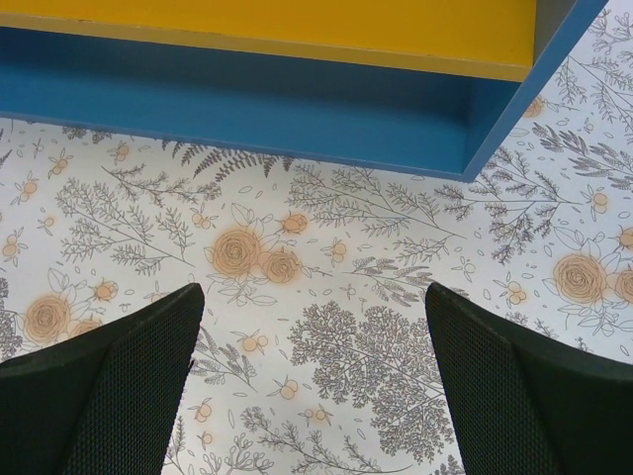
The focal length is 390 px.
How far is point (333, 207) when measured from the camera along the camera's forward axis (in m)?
0.337

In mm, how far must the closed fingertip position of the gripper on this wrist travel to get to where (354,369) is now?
174

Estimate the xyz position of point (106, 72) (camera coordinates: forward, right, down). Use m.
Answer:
(0.381, -0.209, -0.168)

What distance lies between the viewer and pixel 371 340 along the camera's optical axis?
1.002ft

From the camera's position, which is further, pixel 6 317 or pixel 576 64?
pixel 576 64

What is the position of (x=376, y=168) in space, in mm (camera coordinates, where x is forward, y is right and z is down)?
(343, 52, -64)

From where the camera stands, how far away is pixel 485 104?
0.940 feet

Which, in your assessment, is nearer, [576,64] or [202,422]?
[202,422]

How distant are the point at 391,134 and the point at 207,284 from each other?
204 mm

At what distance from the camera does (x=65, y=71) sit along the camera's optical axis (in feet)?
1.264

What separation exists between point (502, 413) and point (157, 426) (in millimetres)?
89

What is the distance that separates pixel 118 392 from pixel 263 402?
0.763 ft

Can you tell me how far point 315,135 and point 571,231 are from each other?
0.751 ft

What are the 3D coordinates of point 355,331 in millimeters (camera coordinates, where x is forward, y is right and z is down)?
(308, 31, 71)

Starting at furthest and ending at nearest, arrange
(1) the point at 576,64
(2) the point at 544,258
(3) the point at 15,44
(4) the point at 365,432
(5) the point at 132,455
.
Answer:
1. (3) the point at 15,44
2. (1) the point at 576,64
3. (2) the point at 544,258
4. (4) the point at 365,432
5. (5) the point at 132,455

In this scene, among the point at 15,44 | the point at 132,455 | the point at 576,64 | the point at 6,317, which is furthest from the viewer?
the point at 15,44

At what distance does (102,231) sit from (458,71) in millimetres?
314

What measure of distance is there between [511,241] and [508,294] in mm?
44

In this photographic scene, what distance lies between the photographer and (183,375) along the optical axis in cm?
12.6

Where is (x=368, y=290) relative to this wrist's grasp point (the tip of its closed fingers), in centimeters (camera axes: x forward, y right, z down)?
(16.7, 4.3, 2.0)

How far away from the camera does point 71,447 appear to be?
0.070 metres

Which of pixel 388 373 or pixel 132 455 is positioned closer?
pixel 132 455

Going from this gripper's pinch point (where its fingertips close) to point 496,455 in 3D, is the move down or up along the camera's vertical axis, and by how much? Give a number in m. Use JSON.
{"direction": "down", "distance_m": 0.031}

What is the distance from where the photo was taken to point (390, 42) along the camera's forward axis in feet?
0.679

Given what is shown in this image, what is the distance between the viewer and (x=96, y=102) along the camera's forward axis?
1.222 ft

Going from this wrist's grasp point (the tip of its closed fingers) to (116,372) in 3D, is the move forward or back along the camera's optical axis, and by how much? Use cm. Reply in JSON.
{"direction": "back", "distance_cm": 6.5}

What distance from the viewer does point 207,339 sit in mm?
315
